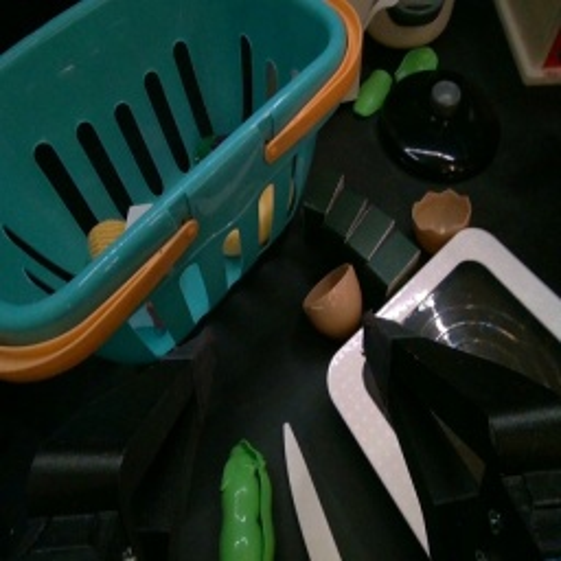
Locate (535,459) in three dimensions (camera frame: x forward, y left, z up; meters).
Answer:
(0.072, -0.054, -0.028)

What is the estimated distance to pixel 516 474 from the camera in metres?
0.071

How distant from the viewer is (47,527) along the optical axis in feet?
0.222

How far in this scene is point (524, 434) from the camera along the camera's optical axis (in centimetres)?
7.2

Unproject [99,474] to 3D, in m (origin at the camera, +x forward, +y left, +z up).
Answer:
(0.069, 0.037, -0.029)

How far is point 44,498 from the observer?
0.068 meters

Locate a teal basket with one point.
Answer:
[154,154]

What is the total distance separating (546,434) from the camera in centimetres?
7.2

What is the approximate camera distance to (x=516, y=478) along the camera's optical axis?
2.80 inches

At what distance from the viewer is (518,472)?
0.072 metres

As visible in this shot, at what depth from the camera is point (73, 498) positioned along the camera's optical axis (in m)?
0.068
